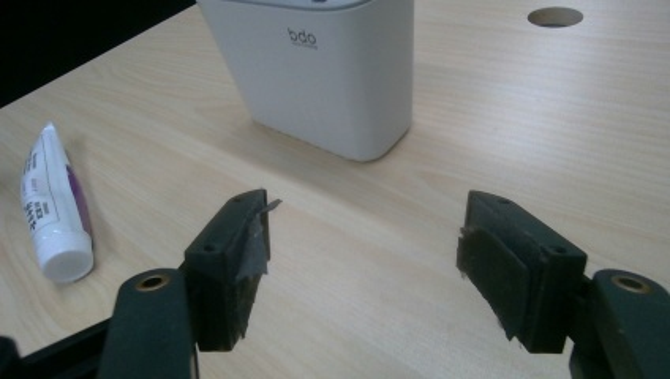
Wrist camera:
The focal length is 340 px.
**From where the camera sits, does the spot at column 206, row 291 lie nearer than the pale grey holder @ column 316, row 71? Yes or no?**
Yes

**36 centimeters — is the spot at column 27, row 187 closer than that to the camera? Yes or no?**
Yes

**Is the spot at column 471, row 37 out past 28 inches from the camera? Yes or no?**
No

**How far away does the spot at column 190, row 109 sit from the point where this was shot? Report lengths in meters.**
0.351 meters

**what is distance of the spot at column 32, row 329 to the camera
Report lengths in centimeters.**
20.9 centimeters

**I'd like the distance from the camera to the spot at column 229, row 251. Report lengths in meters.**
0.071 meters

